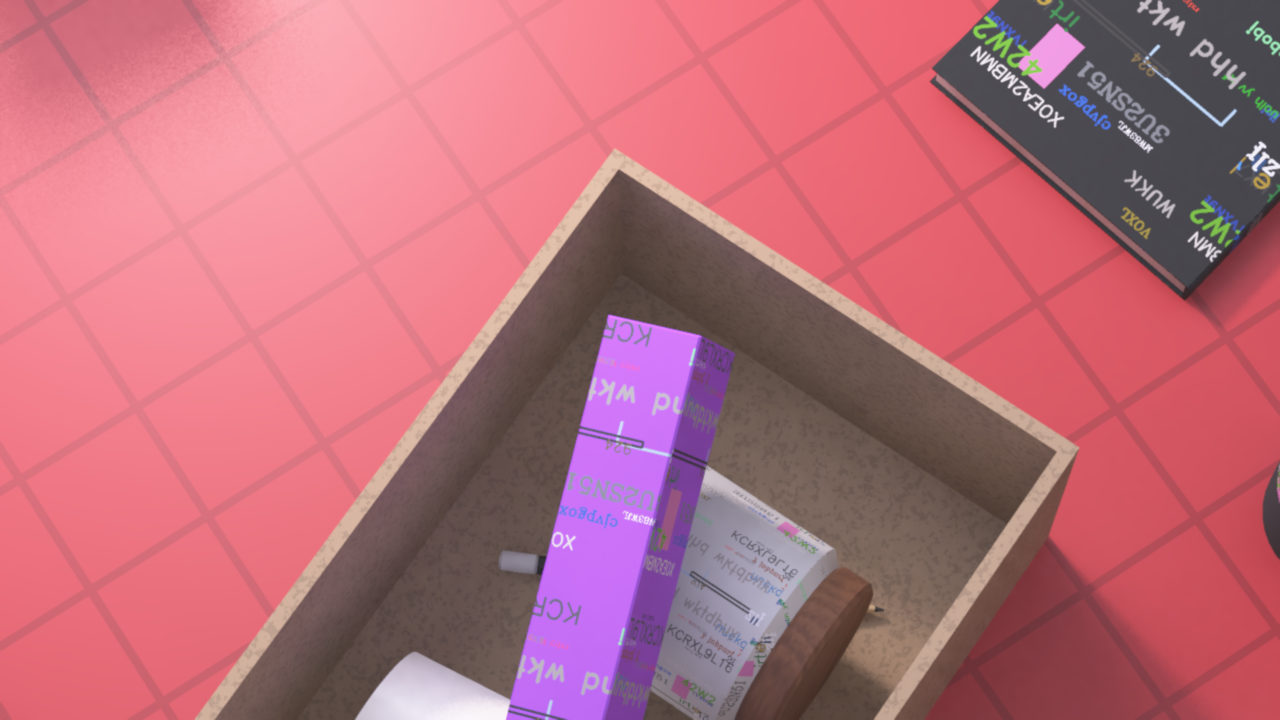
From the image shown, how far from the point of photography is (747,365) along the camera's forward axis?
1567mm

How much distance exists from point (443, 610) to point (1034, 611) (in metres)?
0.224

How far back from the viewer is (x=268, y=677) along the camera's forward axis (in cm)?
144.2

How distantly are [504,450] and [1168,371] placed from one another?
0.849 feet

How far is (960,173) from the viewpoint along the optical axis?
1594 millimetres

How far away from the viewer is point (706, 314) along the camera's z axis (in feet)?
5.101

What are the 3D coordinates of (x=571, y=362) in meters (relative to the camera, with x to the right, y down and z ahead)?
(-0.026, 0.001, 1.567)

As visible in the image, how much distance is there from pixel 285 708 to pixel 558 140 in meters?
0.258

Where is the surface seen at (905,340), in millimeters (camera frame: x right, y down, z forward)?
(95, -7, 1447)

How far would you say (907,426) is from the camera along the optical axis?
1.518 m

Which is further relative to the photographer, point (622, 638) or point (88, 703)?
point (88, 703)

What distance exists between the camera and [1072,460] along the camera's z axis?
1.440 meters

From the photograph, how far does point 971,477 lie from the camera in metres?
1.523

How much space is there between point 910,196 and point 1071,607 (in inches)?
6.93

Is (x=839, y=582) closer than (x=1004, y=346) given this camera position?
Yes

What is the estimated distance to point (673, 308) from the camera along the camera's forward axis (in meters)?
1.574

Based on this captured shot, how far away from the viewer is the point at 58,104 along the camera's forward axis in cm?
160.4

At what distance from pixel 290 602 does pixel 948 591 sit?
26.8 cm

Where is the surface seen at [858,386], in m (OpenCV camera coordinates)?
(0.082, 0.010, 1.513)

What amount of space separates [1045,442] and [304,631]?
27.3 cm
